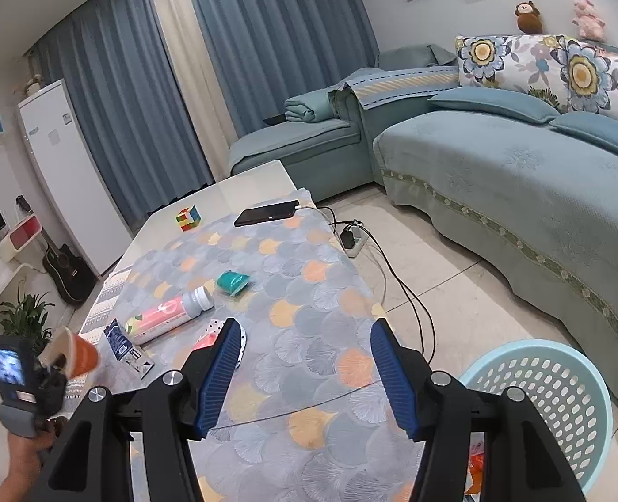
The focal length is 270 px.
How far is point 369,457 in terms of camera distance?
0.624ft

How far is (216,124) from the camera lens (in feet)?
6.776

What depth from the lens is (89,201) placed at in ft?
5.285

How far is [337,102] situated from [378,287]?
1.107m

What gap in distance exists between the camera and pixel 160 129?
75.18 inches

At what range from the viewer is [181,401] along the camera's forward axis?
0.066 m

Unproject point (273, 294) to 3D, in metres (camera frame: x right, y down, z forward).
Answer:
(-0.056, 0.069, 0.424)

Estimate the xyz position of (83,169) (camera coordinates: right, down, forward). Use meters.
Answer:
(-1.770, -0.656, 1.519)

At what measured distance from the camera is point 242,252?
56.5 cm

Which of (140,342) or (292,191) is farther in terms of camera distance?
(292,191)

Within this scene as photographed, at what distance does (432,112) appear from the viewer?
1124 mm

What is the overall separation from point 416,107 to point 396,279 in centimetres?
86.8

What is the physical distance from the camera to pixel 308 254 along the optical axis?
48.6 cm

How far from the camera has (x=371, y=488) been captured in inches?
6.46

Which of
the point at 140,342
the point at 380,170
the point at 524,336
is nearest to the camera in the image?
the point at 140,342

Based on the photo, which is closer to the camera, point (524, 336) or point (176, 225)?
point (524, 336)

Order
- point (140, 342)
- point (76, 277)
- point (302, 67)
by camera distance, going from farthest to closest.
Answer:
point (302, 67) > point (76, 277) > point (140, 342)

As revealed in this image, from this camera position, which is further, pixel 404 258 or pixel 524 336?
pixel 404 258

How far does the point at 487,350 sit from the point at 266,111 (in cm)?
229.1

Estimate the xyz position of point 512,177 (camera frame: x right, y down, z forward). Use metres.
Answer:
(0.523, -0.193, 0.538)

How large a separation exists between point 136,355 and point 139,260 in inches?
19.47

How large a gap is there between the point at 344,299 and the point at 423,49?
1.983 m

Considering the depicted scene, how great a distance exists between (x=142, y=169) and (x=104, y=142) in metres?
0.472
